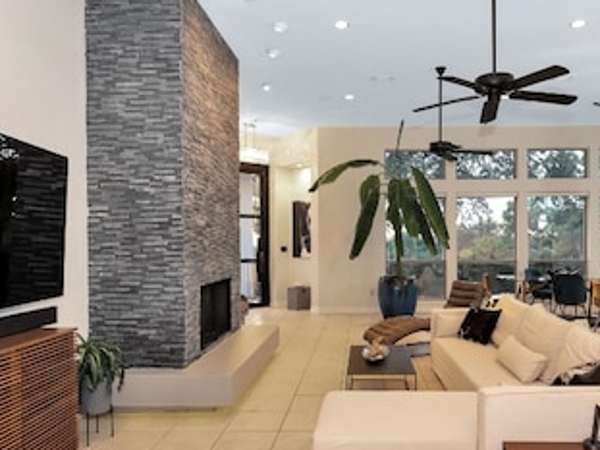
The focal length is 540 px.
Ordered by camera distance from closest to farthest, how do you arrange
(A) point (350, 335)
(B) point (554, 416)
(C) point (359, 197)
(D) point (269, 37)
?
(B) point (554, 416)
(D) point (269, 37)
(A) point (350, 335)
(C) point (359, 197)

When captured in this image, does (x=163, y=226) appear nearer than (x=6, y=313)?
No

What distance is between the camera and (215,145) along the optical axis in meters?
5.76

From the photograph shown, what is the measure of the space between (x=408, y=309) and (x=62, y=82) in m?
5.99

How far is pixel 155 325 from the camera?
15.8 ft

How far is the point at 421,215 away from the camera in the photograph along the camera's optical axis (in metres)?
7.89

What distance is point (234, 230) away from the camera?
258 inches

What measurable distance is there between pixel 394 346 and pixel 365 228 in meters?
3.53

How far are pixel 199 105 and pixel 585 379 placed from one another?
13.3 feet

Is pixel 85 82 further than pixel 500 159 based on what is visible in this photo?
No

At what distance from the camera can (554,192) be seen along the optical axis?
9.60m

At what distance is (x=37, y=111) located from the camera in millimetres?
4263

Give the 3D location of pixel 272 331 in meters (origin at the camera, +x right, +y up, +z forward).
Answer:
(-0.28, -1.25, 6.26)

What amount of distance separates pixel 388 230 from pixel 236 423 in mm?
6405

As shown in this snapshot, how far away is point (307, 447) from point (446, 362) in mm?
1622

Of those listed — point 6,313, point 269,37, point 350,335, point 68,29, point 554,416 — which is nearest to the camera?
point 554,416

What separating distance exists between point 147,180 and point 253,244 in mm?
6544

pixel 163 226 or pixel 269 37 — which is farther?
pixel 269 37

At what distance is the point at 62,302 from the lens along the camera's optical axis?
14.8 ft

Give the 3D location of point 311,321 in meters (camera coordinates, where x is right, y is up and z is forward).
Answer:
(0.24, -1.67, 9.17)

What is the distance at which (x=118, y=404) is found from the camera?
4527 millimetres

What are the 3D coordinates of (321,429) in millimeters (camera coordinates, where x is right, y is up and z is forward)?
(125, -1111, 2856)

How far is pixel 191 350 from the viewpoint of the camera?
495 cm
